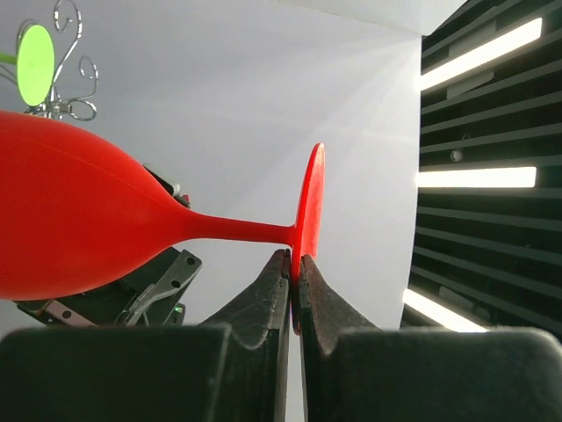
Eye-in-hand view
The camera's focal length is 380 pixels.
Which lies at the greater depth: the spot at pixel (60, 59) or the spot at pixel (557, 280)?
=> The spot at pixel (557, 280), by depth.
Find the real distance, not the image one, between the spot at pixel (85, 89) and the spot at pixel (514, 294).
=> About 97.9 inches.
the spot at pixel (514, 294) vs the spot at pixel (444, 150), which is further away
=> It's the spot at pixel (444, 150).
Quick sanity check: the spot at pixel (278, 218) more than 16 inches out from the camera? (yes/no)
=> Yes
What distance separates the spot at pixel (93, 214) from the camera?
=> Somewhere near 5.0 inches.
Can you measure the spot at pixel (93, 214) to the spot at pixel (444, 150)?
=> Around 124.7 inches.
